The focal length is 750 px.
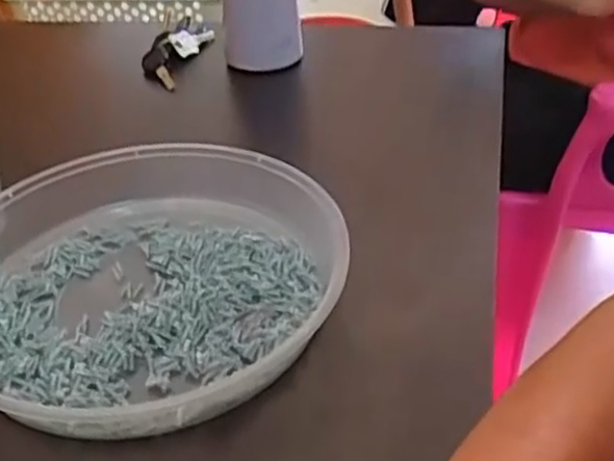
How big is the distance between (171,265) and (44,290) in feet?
0.258

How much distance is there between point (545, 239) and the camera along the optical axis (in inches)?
43.19

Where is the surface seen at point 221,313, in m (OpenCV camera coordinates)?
(-0.049, 0.047, 0.420)

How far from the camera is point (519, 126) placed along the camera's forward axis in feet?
3.548

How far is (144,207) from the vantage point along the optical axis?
0.517 meters

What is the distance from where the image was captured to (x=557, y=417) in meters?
0.289

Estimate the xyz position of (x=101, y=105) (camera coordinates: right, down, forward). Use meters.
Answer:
(-0.240, -0.145, 0.860)

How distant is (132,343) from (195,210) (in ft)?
0.435

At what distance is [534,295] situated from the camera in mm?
1134

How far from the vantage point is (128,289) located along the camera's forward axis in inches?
17.61

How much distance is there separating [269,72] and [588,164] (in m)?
0.481

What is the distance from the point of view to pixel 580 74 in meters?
1.040

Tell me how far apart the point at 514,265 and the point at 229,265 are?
764 millimetres

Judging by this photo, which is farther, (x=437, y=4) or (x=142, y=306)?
(x=437, y=4)

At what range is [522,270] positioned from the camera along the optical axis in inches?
44.28

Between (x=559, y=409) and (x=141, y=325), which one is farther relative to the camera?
(x=141, y=325)

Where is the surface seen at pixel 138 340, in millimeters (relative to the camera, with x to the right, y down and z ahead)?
(-92, 61, 407)

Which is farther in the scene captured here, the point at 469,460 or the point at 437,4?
the point at 437,4

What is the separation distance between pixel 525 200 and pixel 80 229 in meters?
0.745

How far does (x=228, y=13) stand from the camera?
0.733 metres

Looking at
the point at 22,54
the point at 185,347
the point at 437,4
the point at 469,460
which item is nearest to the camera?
the point at 469,460

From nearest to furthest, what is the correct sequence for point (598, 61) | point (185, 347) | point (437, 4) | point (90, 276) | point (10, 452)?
point (10, 452) < point (185, 347) < point (90, 276) < point (598, 61) < point (437, 4)

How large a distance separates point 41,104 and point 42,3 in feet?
0.496
